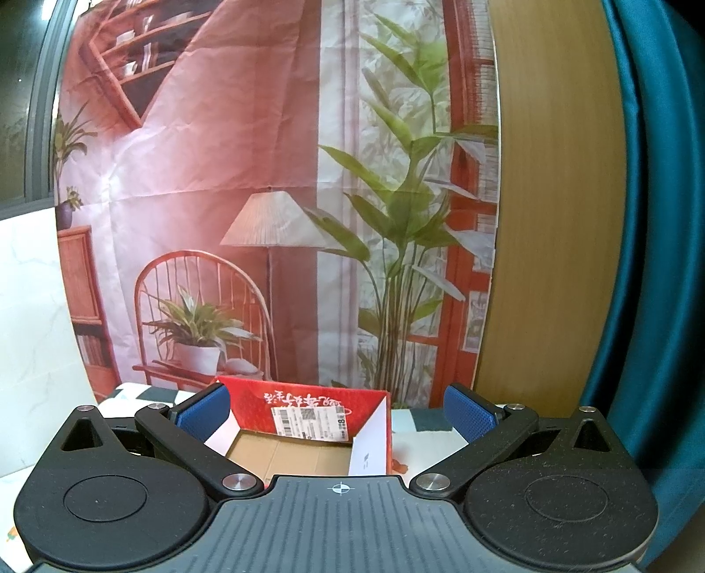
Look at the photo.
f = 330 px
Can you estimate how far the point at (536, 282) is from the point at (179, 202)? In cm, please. 86.0 centimetres
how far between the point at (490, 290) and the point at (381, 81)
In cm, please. 52.7 centimetres
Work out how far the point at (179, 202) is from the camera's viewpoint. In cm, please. 70.3 centimetres
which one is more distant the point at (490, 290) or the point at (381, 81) the point at (490, 290)
